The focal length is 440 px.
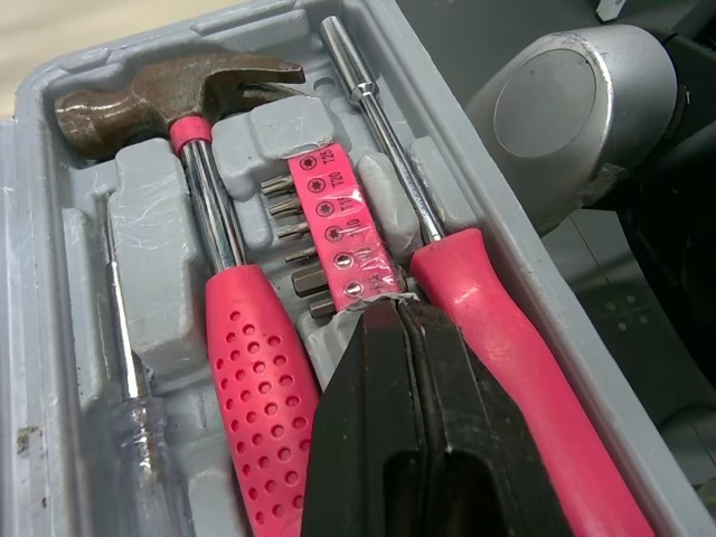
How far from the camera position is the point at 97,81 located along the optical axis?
0.412 feet

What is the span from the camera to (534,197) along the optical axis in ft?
0.81

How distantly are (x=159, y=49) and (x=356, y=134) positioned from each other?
65mm

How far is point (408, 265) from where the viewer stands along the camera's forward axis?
0.11 m

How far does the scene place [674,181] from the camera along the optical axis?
0.719ft

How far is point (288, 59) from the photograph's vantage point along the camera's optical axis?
13.8 centimetres

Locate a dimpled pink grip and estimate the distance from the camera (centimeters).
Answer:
[248,382], 8.8 centimeters

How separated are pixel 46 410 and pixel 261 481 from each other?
1.74 inches

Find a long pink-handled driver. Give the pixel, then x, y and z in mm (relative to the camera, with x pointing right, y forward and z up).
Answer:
(492, 335), at (25, 85, -12)

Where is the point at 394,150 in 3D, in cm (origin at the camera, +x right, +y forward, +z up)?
(0.9, 11.2, 3.1)

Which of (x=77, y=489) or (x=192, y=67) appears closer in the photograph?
(x=77, y=489)

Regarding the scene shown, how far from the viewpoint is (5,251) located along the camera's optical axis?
98 mm

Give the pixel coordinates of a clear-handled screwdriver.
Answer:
(129, 425)

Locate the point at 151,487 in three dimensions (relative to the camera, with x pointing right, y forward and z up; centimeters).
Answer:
(-4.2, 8.6, -4.3)

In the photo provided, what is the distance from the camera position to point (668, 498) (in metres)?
0.07

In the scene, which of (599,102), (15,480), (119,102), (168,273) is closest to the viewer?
(15,480)

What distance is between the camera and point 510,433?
0.200ft

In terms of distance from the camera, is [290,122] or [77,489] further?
[290,122]

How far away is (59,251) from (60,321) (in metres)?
0.02

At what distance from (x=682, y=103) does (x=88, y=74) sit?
9.52 inches
